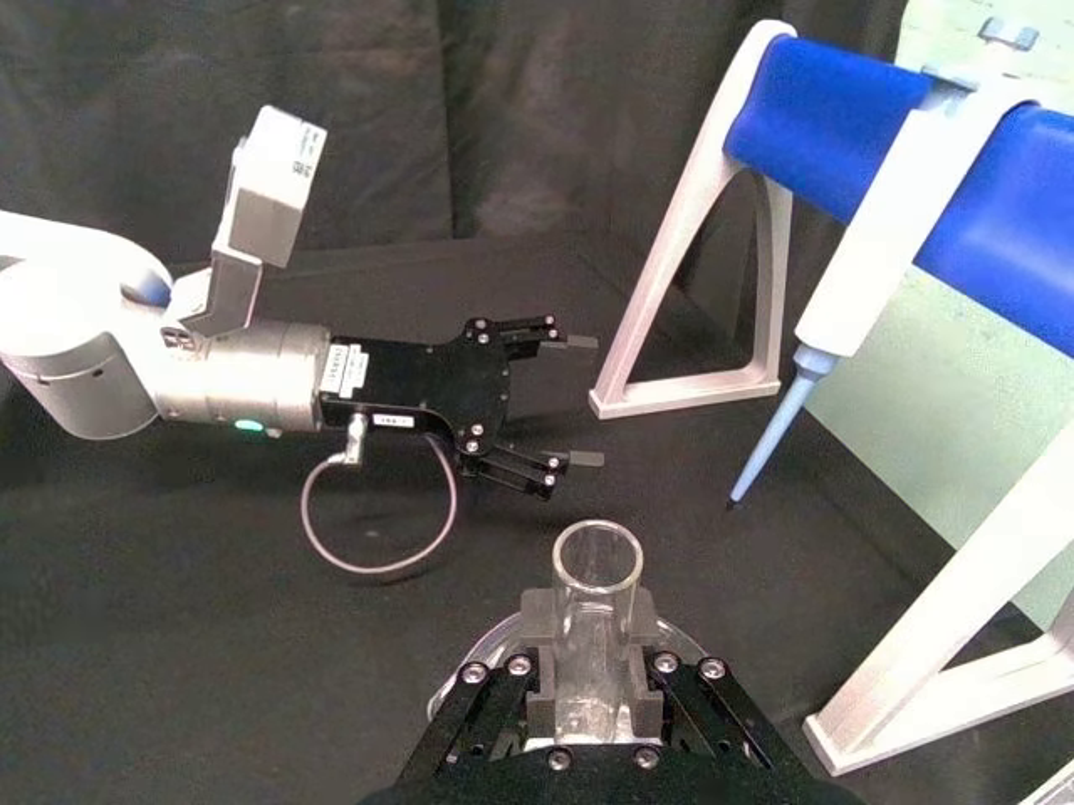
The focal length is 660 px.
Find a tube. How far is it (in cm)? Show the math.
Location: (579, 649)
Opposite edges: (557, 631), (630, 631)
Apparent size = 630 - 557 = 73 px
Actual size ≈ 1.6 cm
Distance = focal length · actual size / apparent size = 660 · 1.6 / 73 = 14.5 cm
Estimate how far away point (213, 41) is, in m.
0.59
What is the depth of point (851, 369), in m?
0.87
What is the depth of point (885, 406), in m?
0.83
